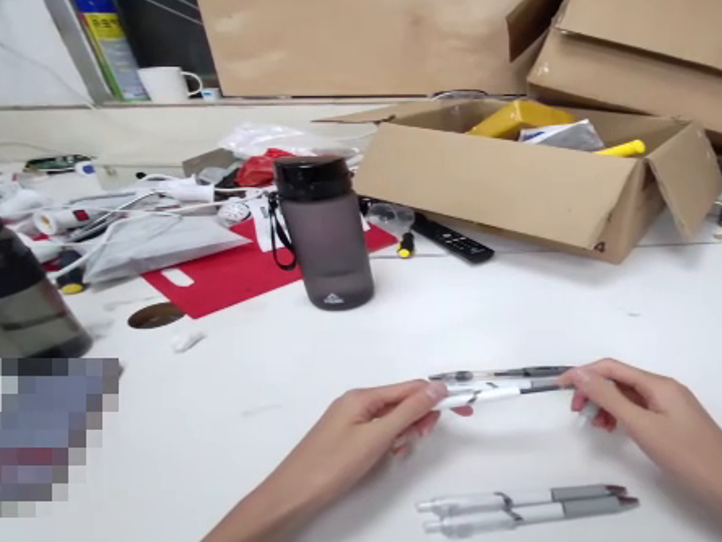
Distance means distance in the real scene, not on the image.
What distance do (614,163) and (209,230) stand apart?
0.545 m

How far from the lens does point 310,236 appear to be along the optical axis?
551 mm

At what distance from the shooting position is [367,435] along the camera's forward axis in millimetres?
360

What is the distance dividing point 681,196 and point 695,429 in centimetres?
39.2

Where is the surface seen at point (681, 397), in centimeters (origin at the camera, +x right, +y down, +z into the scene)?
(21.1, 11.3, 30.8)

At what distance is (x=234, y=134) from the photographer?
1.070 meters

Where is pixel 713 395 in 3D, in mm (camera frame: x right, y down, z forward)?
(313, 149, 408)

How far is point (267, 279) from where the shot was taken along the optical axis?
707 millimetres

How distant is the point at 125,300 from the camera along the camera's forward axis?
28.17 inches

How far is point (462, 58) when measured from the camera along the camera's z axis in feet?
3.389

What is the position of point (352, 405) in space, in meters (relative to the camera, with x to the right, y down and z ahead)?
(-0.001, 0.122, 0.383)

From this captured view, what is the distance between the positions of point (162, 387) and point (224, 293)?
17.2cm

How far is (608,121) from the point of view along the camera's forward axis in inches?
29.62

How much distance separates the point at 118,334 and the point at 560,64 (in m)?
0.749

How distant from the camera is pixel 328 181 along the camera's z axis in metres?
0.503

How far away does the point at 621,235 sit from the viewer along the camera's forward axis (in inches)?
23.33
